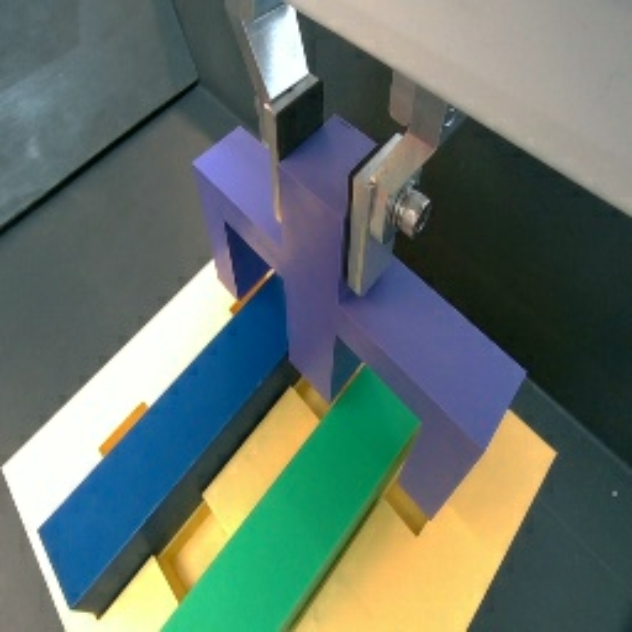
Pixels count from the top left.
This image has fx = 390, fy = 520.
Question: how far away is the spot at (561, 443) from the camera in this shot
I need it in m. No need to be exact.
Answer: about 0.26m

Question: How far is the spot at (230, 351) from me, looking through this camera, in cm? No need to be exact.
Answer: about 22cm

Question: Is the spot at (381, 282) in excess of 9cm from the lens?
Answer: yes

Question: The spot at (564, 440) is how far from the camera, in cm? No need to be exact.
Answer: about 27cm

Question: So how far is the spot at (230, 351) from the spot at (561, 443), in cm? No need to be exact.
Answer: about 23cm

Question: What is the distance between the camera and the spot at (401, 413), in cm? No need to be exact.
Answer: about 20cm

